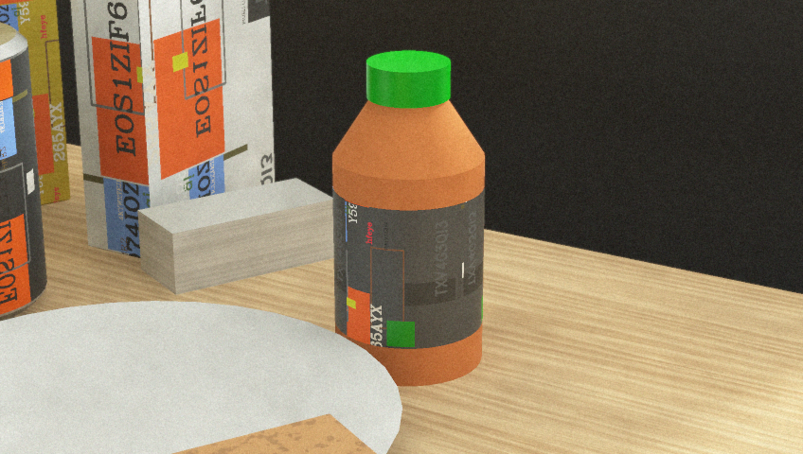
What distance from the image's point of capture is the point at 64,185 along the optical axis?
81.0cm

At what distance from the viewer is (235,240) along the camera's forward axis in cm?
71.2

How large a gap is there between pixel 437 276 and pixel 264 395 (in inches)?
2.92

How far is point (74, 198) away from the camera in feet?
2.680

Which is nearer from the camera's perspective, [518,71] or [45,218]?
[45,218]

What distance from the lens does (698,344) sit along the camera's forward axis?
2.154ft

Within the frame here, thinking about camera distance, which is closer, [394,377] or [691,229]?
[394,377]

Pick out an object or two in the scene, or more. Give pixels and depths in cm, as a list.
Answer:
- block [236,235]: 71.2 cm

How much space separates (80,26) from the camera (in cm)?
71.9

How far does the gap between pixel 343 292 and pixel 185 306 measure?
7.0 cm

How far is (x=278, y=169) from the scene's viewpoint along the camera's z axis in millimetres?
1099

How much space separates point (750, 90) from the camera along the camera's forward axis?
914 millimetres

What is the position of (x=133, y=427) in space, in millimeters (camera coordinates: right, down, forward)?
(-91, 69, 584)

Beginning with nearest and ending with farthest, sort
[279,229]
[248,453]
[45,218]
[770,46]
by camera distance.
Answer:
[248,453], [279,229], [45,218], [770,46]

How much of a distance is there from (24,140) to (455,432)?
0.211m

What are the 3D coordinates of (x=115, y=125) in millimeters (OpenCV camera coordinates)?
(-121, -43, 726)

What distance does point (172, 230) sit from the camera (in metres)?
0.698

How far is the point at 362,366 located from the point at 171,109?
0.589 ft
